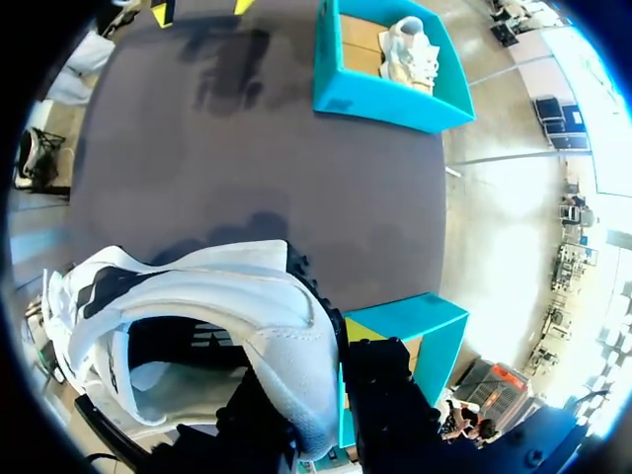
quick q: the spot at column 179, row 155 under 0.2 meters from the cam? Reply YES or NO. NO
So how much further back is the spot at column 449, row 189 than the spot at column 450, row 347, then? In m, please. No need to be exact. The gap is 1.07 meters.
In three-dimensional space, how far apart are the spot at column 179, row 155 and the spot at column 450, row 347? In m, please. No need to be exact. About 0.71 meters.
Determine whether the spot at column 399, row 276 or the spot at column 450, row 253 is closer to the camera. The spot at column 399, row 276, I think.
What's the distance from my viewpoint to the spot at column 319, row 268? In m, please. No need to be exact. 0.39 meters or so.
Tell me how far into the scene the spot at column 374, row 296 sits, measured from the camera. In m, please. No need to be exact. I'd estimate 0.44 meters.
